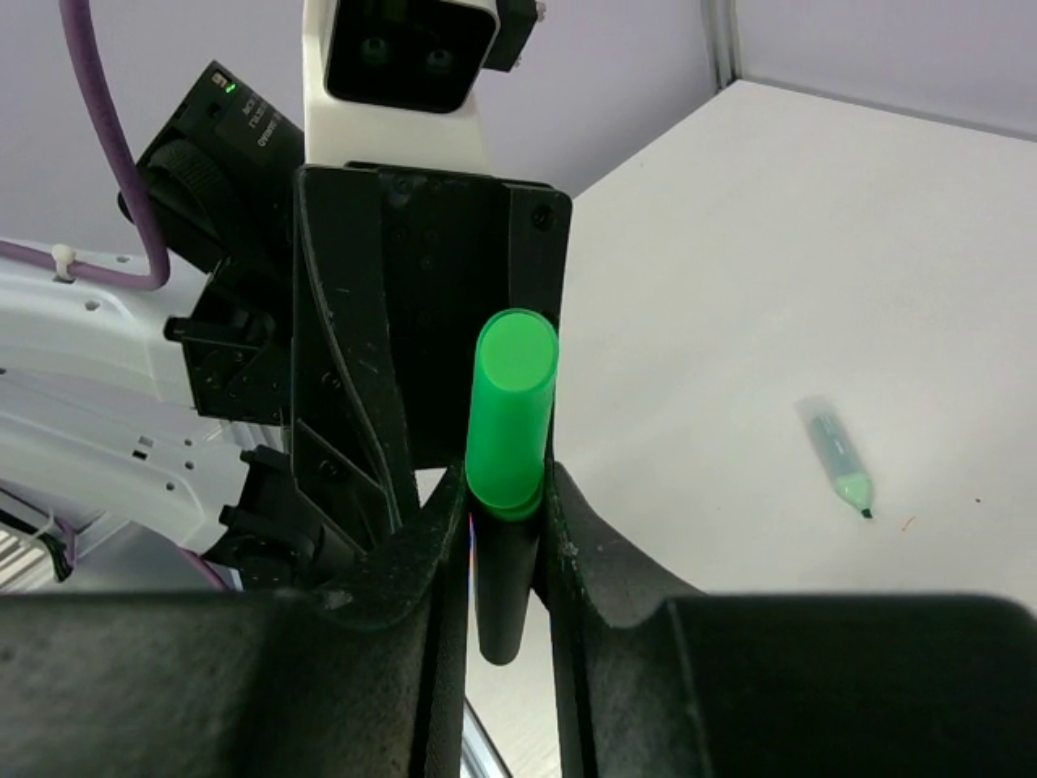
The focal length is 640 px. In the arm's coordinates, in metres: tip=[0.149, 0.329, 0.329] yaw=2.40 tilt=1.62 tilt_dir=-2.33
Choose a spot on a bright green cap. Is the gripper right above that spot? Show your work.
Bright green cap: pixel (516, 349)
Where the gripper would land: (695, 774)
Gap right in the picture ≈ 0.018 m (as if seen from straight overhead; perspective puts the point's pixel left of the landing spot)
Gap up in the picture ≈ -0.005 m (as if seen from straight overhead; perspective puts the point's pixel above the landing spot)
Picture right, in the arm's axes = (cos(yaw), sin(yaw)) = (cos(2.40), sin(2.40)) = (-0.737, 0.675)
Picture up, in the arm's axes = (-sin(yaw), cos(yaw)) = (-0.675, -0.737)
Move = gap right · picture right + gap up · picture up = 0.018 · (-0.737, 0.675) + (-0.005) · (-0.675, -0.737) = (-0.010, 0.016) m
New position = tip + move = (0.149, 0.329) + (-0.010, 0.016) = (0.139, 0.345) m
Length of the move = √((-0.010)² + 0.016²) = 0.019 m
Lined up (within 0.02 m)? 0.019 < 0.02, so yes
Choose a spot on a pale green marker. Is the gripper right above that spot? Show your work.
Pale green marker: pixel (851, 482)
Where the gripper would land: (695, 774)
Gap right in the picture ≈ 0.142 m
Gap up in the picture ≈ 0.164 m
Picture right, in the arm's axes = (cos(yaw), sin(yaw)) = (cos(2.40), sin(2.40)) = (-0.737, 0.675)
Picture up, in the arm's axes = (-sin(yaw), cos(yaw)) = (-0.675, -0.737)
Move = gap right · picture right + gap up · picture up = 0.142 · (-0.737, 0.675) + 0.164 · (-0.675, -0.737) = (-0.215, -0.025) m
New position = tip + move = (0.149, 0.329) + (-0.215, -0.025) = (-0.066, 0.304) m
Length of the move = √((-0.215)² + (-0.025)²) = 0.216 m
Lined up (within 0.02 m)? 0.216 ≥ 0.02, so no
